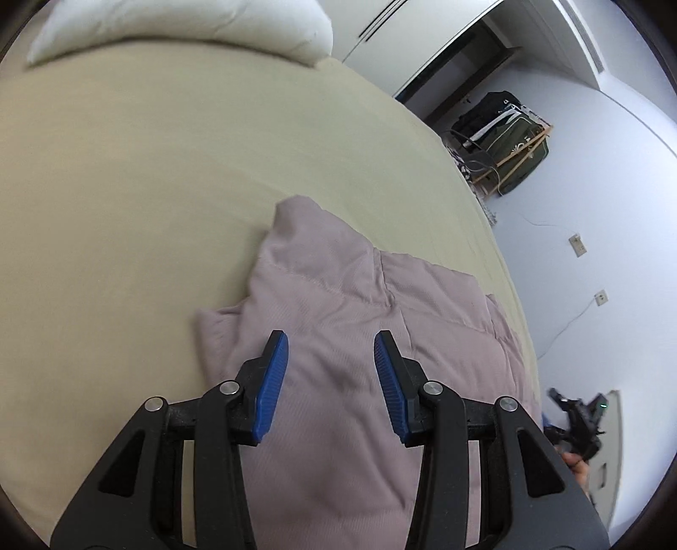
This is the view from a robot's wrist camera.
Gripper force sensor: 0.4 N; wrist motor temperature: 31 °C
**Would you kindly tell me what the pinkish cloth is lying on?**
The beige bed.

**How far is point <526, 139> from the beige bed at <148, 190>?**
Approximately 2.690 m.

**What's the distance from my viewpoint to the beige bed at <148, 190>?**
Approximately 0.167 m.

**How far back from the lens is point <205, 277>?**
Approximately 0.172 m.

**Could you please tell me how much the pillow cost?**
I can't tell the pillow's price from a photo.

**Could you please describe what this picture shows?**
A black gripper with blue inner pads is above a pinkish cloth on a beige bed, with a white pillow at the top and a pale wall and a rack of dark items in the background.

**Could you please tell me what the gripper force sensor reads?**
The gripper force sensor reads 0.4 N.

